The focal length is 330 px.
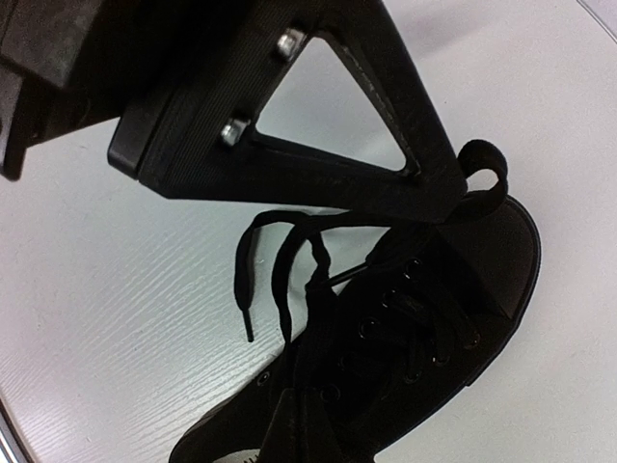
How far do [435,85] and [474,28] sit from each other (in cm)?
8.0

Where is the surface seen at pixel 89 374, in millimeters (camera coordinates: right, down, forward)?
(-150, 100, 187)

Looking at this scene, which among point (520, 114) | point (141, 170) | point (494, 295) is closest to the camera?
point (141, 170)

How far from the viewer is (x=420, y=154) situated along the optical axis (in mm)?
77

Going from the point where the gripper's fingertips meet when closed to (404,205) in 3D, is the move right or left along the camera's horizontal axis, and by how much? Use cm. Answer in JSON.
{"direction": "right", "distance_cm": 2.4}

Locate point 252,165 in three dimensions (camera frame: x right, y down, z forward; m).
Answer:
(-0.010, -0.014, 0.068)

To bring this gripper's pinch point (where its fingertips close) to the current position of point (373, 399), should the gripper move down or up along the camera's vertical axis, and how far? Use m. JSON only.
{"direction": "down", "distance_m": 0.020}

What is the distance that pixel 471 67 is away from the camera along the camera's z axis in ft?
0.665

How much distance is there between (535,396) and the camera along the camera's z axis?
16.2 cm

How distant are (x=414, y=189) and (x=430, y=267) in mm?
70

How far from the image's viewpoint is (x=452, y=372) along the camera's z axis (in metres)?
0.139

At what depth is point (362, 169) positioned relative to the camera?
0.084 meters

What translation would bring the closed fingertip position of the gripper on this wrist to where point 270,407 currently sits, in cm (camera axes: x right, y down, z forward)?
(-1.4, 1.7, 2.4)

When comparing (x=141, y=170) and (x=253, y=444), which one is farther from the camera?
(x=253, y=444)

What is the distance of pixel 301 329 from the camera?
0.182 m

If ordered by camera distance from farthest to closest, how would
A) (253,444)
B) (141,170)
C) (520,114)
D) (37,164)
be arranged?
(37,164), (520,114), (253,444), (141,170)

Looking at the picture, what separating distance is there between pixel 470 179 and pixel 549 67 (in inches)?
5.65

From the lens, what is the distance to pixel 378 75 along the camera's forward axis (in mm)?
64

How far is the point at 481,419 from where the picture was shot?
164 millimetres

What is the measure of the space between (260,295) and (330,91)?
13.8 centimetres

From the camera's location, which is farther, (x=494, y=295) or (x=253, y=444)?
(x=494, y=295)

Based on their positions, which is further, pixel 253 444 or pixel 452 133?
pixel 452 133

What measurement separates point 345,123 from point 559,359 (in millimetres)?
214

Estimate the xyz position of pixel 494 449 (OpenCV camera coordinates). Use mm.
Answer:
(125, 140, 158)

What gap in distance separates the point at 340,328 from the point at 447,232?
65mm

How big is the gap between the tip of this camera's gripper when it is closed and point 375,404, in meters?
0.052

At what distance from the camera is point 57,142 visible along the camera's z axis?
0.220 metres
